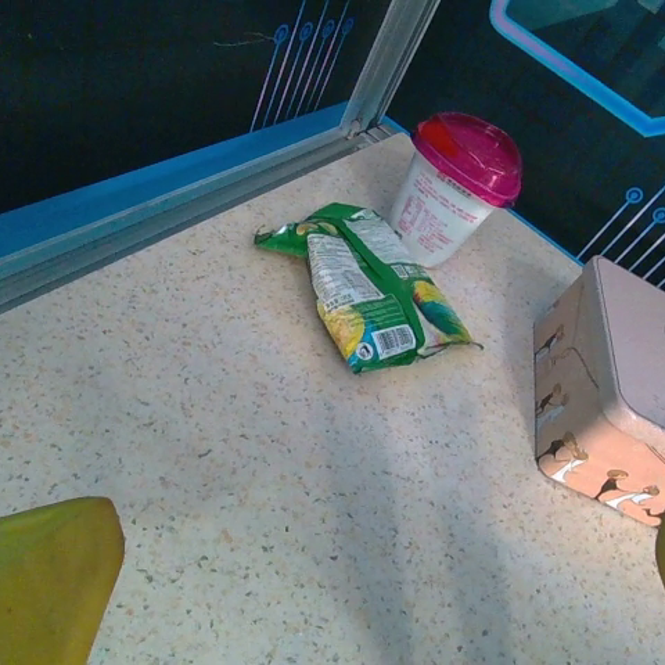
Input: If this photo were flipped horizontally, which side would the pink-lidded cup @ (464, 173) be on, right or left?
Output: Left
Input: Which half of the photo should I crop off to remove the pink tin @ (664, 408), left or right?
Output: Right
